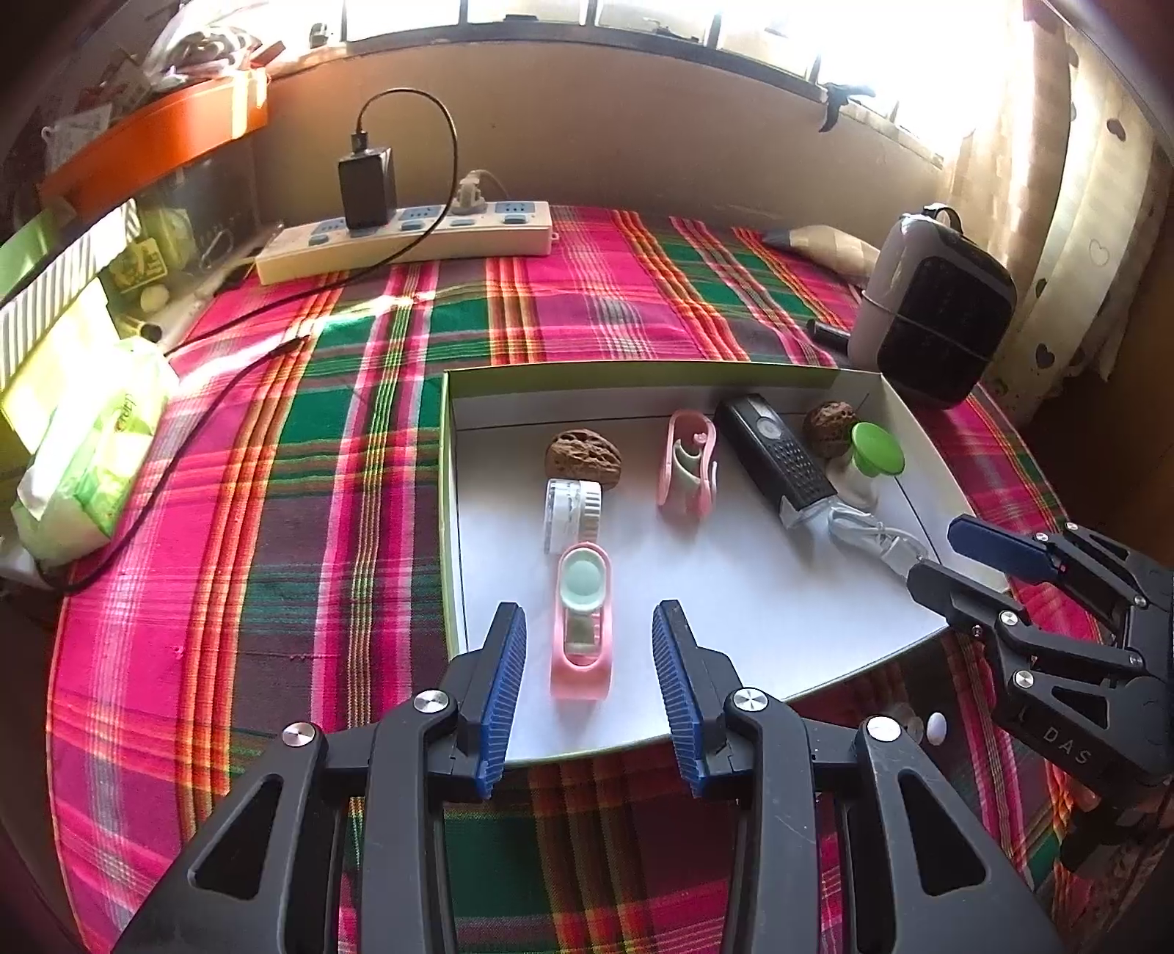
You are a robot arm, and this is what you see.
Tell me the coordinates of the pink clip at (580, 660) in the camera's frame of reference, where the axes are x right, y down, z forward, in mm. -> (-2, 47, 126)
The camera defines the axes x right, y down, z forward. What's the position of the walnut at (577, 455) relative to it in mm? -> (-4, -16, 168)
